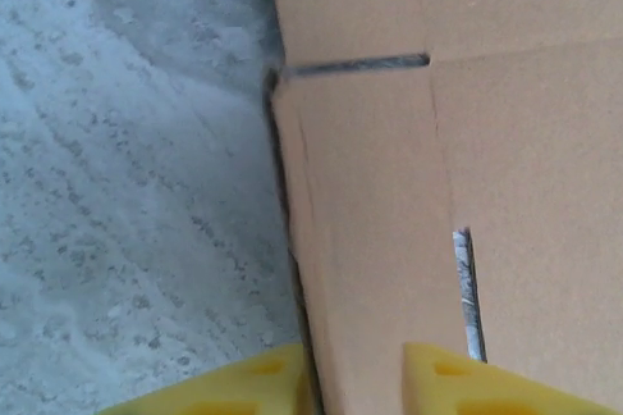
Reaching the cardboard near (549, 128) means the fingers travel 7 cm to the right, 1 cm up and 10 cm forward.
